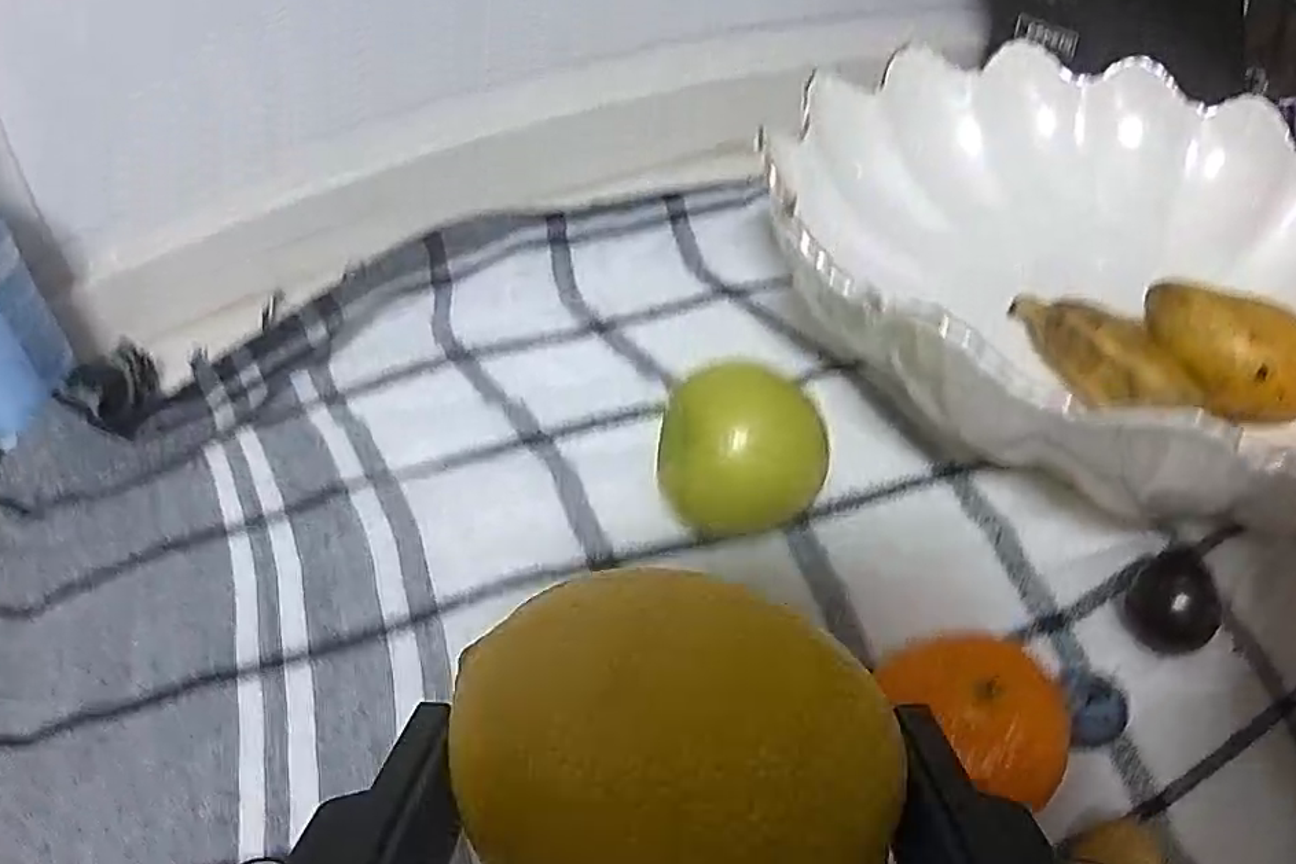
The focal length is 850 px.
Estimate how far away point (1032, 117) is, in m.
0.34
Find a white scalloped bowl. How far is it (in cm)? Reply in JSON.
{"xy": [936, 192], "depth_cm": 33.7}
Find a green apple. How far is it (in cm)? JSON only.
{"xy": [745, 434], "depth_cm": 21.7}
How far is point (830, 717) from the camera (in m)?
0.09
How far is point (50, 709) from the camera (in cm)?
21.6
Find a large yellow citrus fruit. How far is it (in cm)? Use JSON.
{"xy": [676, 769], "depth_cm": 8.5}
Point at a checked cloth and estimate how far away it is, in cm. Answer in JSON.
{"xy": [217, 609], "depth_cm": 24.3}
